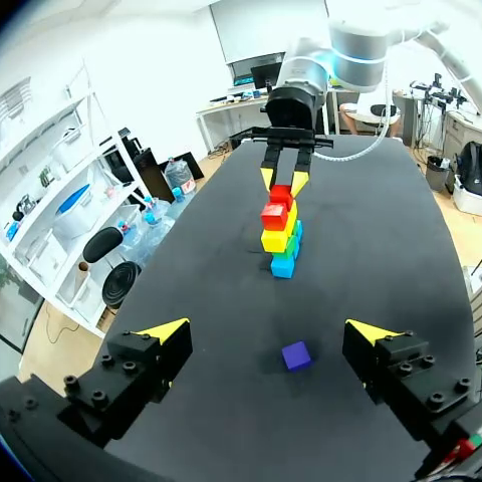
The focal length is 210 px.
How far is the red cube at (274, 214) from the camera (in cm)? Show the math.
True size ≈ 3.9 cm
Edge pixels: (274, 203), (274, 230)
Apparent size = 230 − 203 = 27 px
Distance = focal length × true size ÷ apparent size = 210 × 3.9 ÷ 27 = 30.3 cm
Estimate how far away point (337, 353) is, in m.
0.252
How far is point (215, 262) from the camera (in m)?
0.413
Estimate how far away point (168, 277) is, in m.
0.411
